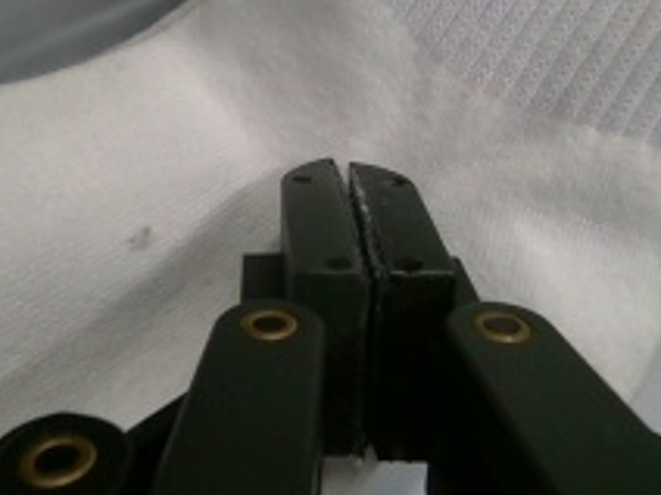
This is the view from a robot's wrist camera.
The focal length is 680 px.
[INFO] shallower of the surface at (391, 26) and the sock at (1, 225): sock at (1, 225)
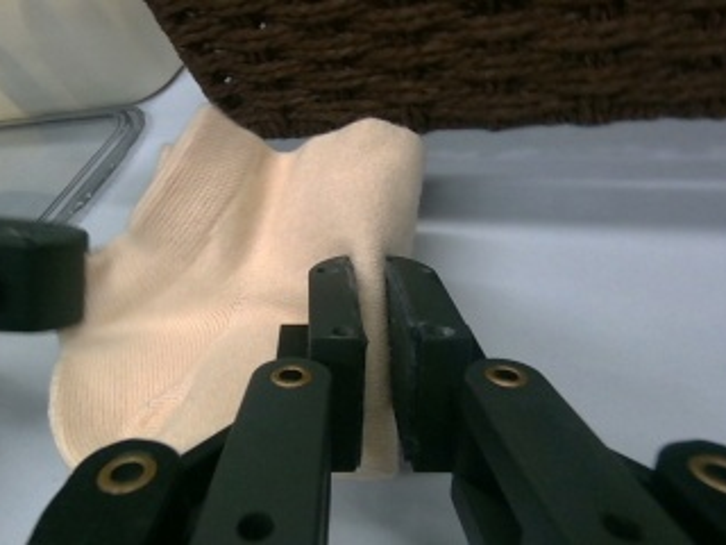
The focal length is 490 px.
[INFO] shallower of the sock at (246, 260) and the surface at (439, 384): surface at (439, 384)
